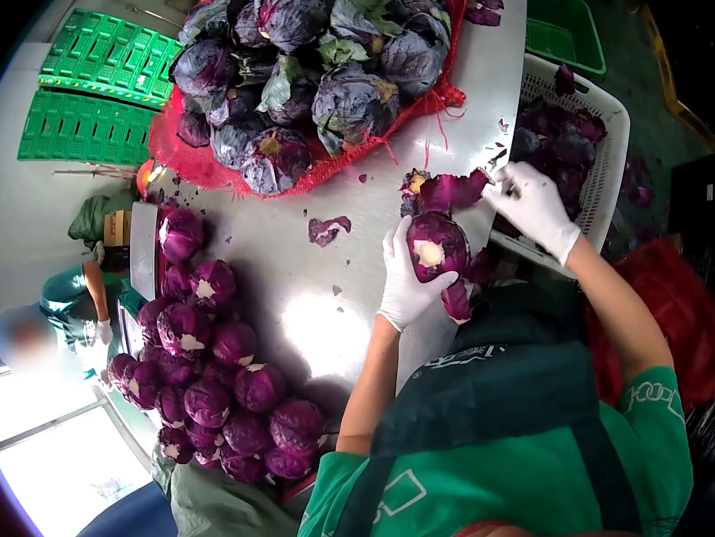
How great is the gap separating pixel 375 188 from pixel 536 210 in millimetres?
286

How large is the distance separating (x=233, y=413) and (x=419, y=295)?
17.80 inches

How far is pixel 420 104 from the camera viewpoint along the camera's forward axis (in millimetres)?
391

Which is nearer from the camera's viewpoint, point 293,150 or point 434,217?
point 434,217

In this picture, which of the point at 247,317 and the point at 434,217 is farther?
the point at 247,317

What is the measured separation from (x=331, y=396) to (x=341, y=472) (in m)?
0.307

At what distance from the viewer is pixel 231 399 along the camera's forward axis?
0.495 m

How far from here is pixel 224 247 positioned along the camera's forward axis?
0.617m

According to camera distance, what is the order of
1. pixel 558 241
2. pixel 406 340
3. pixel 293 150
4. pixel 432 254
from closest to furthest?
pixel 558 241, pixel 432 254, pixel 293 150, pixel 406 340

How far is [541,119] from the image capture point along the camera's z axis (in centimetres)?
64.7

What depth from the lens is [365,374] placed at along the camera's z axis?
355 millimetres

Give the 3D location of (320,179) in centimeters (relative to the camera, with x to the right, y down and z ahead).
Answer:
(-6.6, -15.4, 46.0)

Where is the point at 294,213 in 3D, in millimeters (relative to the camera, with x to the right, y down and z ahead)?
(-129, -111, 542)

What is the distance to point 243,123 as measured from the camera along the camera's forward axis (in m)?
0.444

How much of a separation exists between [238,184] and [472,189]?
46.1 cm

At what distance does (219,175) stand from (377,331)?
0.492 m

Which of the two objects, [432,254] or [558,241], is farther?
[432,254]

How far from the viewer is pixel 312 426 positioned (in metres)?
0.469

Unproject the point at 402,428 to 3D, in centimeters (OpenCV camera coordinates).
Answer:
(4.3, 16.0, 24.0)

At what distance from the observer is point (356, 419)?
1.112 feet

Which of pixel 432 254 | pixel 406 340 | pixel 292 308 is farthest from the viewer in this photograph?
pixel 292 308

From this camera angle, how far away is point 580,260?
251 mm

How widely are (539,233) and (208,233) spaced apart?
70.3 cm
